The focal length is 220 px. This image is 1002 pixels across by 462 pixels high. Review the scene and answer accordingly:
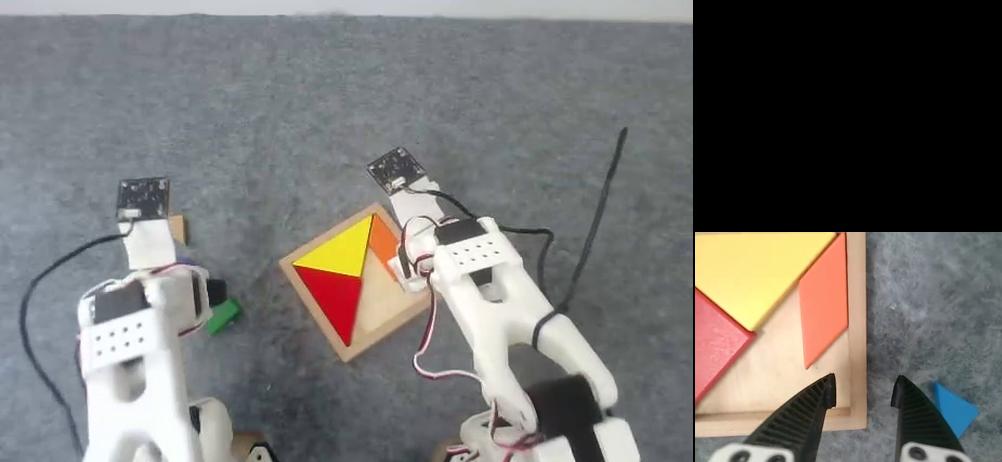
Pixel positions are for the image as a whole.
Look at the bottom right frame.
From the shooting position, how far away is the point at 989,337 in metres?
0.134

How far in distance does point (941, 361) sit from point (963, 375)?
0.018m

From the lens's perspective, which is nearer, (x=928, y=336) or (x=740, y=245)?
(x=740, y=245)

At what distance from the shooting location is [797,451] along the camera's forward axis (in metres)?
0.074

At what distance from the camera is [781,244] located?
0.111 m

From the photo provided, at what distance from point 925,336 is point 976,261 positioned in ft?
0.168

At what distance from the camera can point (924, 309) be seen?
0.129 metres

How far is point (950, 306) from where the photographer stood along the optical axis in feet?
0.423

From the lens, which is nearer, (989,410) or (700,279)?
(700,279)

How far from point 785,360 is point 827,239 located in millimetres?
71

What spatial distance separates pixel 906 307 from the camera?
128 mm

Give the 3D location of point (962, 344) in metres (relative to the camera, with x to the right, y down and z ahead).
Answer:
(0.068, -0.002, 0.135)

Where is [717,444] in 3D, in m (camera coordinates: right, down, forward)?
(-0.088, 0.063, 0.140)

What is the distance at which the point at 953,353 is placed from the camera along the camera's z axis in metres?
0.136

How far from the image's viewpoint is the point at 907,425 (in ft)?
0.293

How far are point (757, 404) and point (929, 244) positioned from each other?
0.139 m
